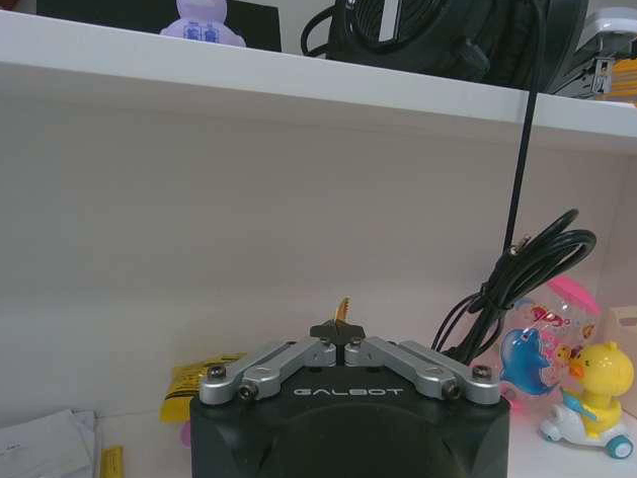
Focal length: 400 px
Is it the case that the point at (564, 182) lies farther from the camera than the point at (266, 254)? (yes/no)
yes
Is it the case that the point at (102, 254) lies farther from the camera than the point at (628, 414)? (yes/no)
no
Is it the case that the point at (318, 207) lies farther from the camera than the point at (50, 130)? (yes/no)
yes
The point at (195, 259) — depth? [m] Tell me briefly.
0.39 m or so.
